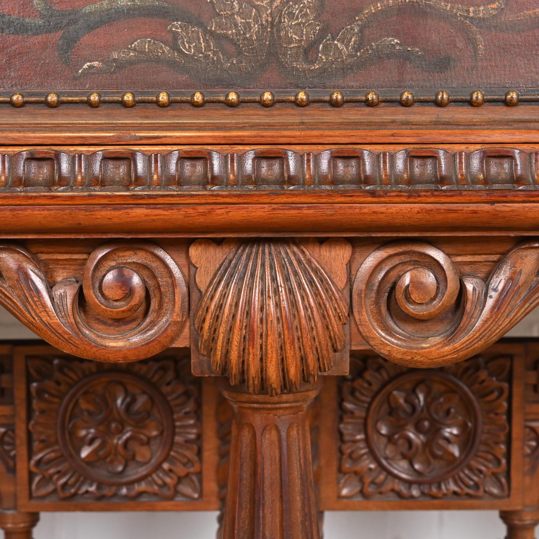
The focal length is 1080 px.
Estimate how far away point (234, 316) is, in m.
0.611
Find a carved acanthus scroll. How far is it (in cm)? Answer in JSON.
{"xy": [64, 309], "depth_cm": 62.2}
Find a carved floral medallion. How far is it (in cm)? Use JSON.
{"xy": [425, 430], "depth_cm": 89.5}
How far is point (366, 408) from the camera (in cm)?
89.2
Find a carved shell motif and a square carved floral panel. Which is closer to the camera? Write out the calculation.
Carved shell motif: at (271, 317), depth ≈ 60.9 cm
Square carved floral panel: at (111, 432), depth ≈ 88.2 cm
Compare the depths: 60.9 < 88.2
Closer to the camera: carved shell motif
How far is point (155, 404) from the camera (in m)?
0.887
